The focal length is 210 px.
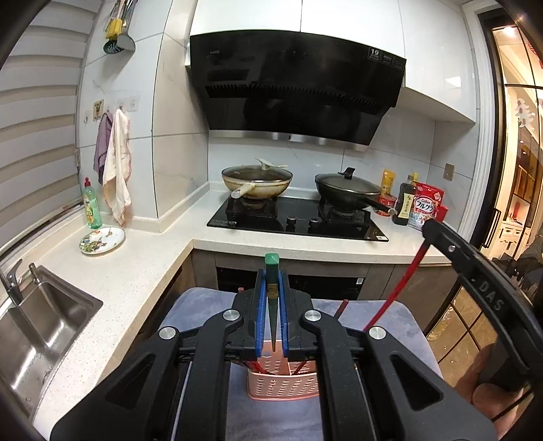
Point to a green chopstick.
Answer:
(272, 288)

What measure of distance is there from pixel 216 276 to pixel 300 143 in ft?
2.706

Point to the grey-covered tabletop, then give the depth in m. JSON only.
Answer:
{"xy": [390, 319], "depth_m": 0.481}

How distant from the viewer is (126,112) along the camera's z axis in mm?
535

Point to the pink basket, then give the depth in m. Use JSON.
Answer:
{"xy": [283, 387], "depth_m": 0.254}

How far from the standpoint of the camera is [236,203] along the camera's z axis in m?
0.966

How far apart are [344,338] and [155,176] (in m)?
0.755

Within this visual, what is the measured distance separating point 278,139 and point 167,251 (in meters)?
0.795

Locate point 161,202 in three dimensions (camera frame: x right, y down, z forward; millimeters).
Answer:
(-418, -66, 709)

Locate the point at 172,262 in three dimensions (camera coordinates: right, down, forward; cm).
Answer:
(-29.7, 12.6, 56.5)

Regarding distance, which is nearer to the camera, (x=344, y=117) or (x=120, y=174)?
(x=120, y=174)

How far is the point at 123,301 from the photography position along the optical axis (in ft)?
1.273

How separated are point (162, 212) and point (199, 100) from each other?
0.596 meters

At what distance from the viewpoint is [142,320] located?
0.384 meters

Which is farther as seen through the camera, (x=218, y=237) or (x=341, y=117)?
(x=341, y=117)

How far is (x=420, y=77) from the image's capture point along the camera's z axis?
1.865 feet

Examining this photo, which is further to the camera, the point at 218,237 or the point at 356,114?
the point at 356,114

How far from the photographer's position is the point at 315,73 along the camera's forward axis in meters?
0.666

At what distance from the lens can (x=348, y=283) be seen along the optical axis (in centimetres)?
77.2

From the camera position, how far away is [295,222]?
83.2 cm
